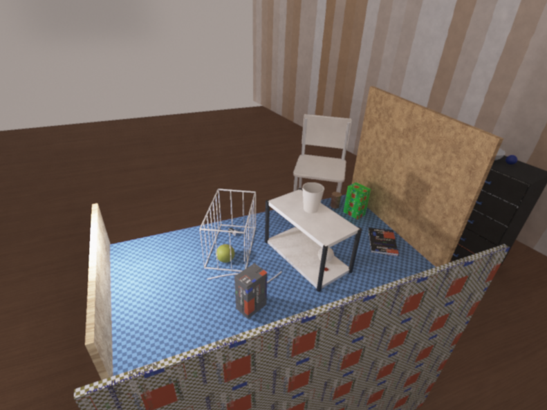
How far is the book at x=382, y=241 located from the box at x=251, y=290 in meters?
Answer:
0.7 metres.
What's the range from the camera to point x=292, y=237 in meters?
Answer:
1.5 metres.
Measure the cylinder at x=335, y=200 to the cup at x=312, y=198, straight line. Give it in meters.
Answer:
0.5 metres.
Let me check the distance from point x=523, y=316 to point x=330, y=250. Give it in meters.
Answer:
1.8 metres.
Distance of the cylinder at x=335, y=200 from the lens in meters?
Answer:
1.8 metres.
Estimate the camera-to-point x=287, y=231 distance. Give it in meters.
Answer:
1.6 metres.
